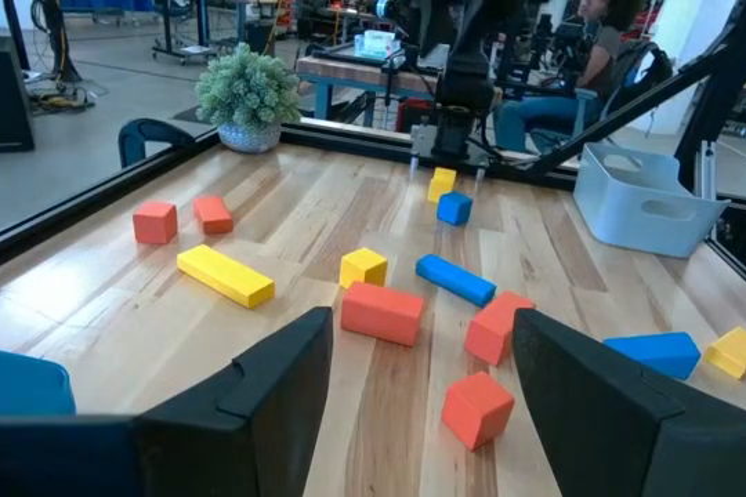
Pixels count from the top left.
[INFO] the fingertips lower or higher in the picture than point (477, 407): higher
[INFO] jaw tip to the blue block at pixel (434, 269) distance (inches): 12.8
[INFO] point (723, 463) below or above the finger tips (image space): below
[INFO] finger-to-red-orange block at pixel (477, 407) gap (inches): 7.0
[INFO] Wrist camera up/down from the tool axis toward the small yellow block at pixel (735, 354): down
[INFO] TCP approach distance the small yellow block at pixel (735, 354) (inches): 8.9
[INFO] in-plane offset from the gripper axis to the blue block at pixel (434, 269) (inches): 1.2 right; 4.2 down
